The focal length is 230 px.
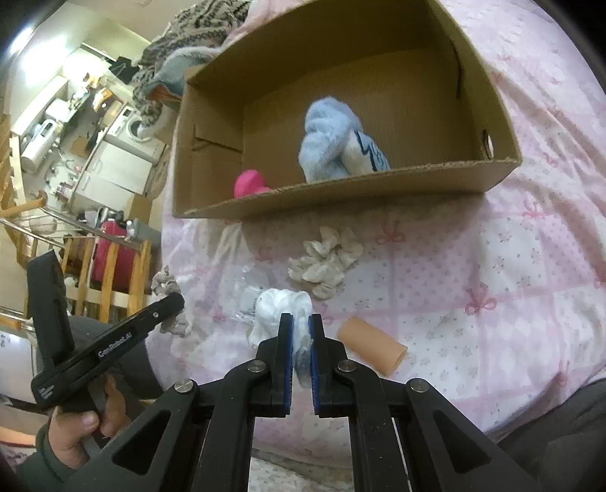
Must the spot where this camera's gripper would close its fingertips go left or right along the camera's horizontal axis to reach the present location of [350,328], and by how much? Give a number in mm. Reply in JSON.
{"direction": "right", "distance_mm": 36}

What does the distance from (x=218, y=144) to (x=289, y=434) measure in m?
0.322

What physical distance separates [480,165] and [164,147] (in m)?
3.214

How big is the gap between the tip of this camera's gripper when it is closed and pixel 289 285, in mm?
91

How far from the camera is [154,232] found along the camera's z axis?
1.478 m

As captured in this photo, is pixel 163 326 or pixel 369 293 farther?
pixel 163 326

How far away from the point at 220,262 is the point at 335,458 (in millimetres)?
246

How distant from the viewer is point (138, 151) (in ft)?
6.652

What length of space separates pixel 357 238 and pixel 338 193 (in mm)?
51

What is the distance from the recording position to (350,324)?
0.560 feet

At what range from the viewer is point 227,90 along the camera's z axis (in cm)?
23.5

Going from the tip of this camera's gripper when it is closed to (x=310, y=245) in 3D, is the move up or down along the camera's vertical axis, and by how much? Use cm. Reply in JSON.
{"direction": "up", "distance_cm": 4.9}

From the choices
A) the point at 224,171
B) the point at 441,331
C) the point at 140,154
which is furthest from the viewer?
the point at 140,154

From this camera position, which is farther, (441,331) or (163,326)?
(163,326)

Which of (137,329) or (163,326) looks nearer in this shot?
(137,329)

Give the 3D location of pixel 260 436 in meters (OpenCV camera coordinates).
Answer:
(-0.037, 0.159, 0.168)

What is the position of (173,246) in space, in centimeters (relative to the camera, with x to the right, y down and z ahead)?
(-23.9, -3.1, 39.1)

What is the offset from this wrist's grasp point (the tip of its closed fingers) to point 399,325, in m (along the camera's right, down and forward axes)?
(0.070, 0.009, 0.026)

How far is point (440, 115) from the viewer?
155mm

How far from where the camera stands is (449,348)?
0.126 m

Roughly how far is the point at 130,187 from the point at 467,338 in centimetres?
286.5

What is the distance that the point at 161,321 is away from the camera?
18.3cm

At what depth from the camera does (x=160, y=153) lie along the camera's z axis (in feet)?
7.584

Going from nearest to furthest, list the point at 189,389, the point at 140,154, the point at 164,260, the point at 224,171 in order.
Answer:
1. the point at 189,389
2. the point at 224,171
3. the point at 164,260
4. the point at 140,154

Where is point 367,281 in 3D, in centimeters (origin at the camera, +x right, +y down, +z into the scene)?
(5.2, 1.5, 18.0)

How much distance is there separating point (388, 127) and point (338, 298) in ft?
0.548

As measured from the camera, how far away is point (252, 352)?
0.706ft
